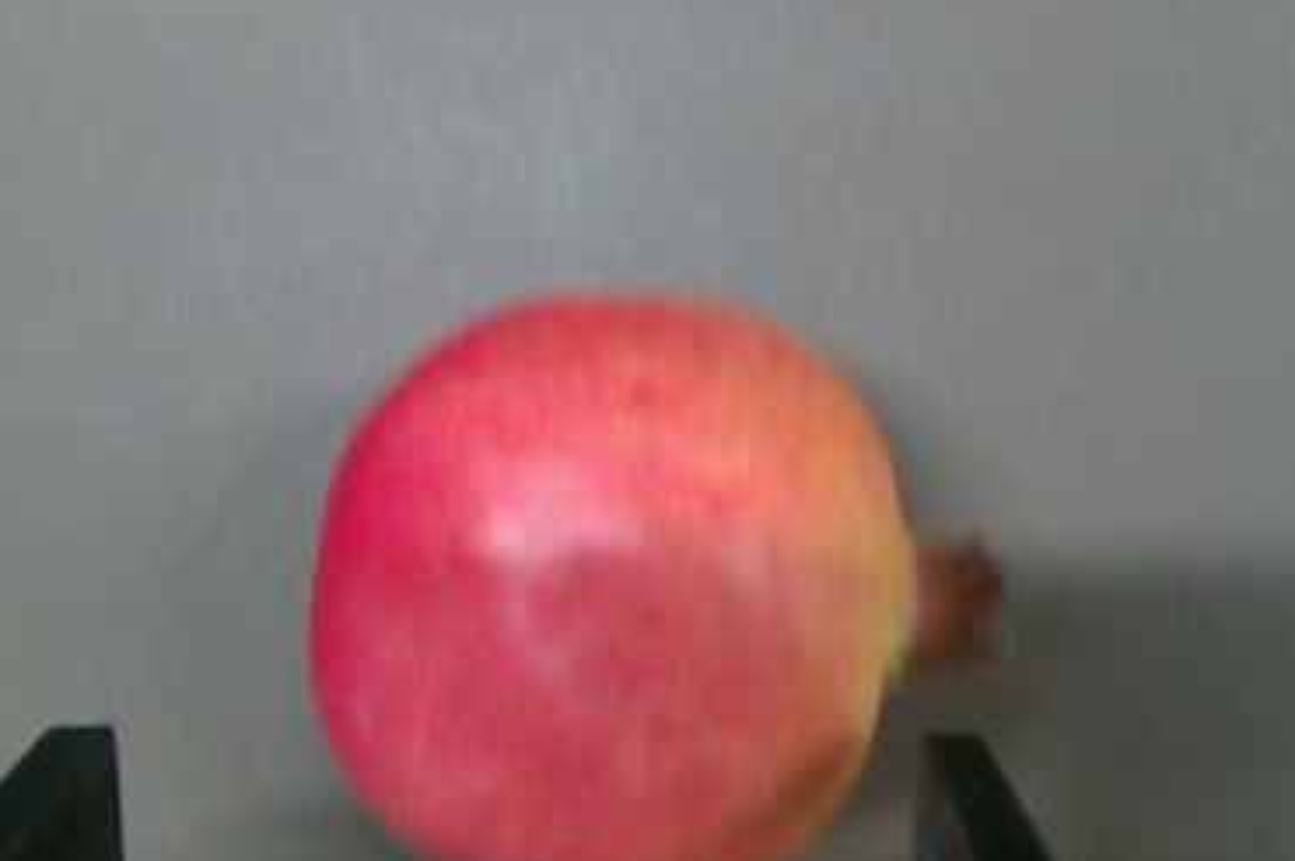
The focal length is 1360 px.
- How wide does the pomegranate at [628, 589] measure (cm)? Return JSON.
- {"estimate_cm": 8.0}
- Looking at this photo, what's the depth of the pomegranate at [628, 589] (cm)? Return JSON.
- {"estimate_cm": 15.5}
